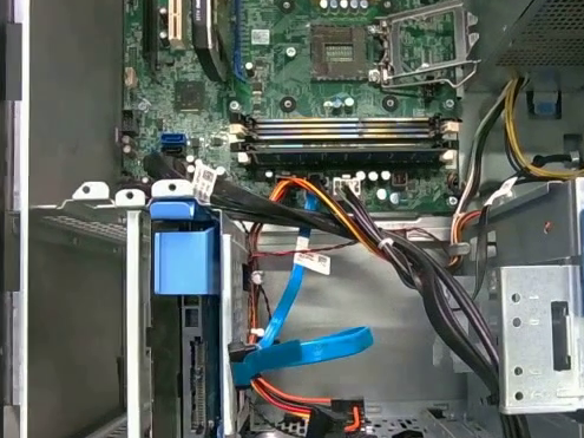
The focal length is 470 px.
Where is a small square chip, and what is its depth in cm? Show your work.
Location: (188, 92)
Opposite edges: (188, 80), (188, 110)
Span in the image = 110 - 80 = 30 px
Actual span ≈ 2.2 cm
Distance from the camera = focal length * actual span / span in the image = 470 * 2.2 / 30 = 34.5 cm
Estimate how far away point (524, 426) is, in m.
0.211
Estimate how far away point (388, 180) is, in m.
0.336
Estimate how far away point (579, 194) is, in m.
0.196
